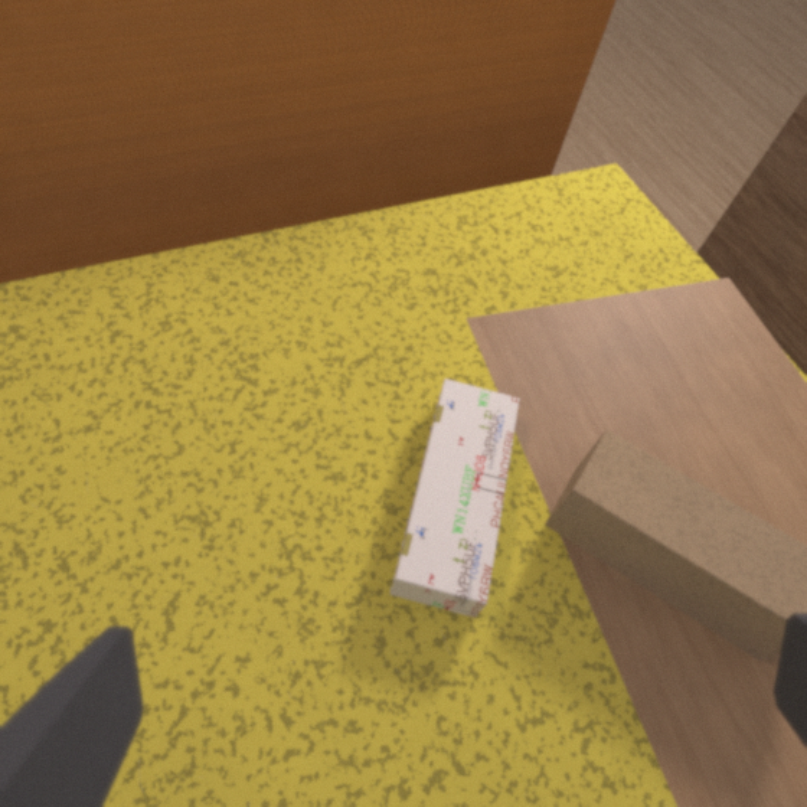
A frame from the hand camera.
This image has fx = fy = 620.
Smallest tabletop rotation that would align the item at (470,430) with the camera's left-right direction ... 77 deg
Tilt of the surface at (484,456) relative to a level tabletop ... 0 deg
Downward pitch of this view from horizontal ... 57 deg
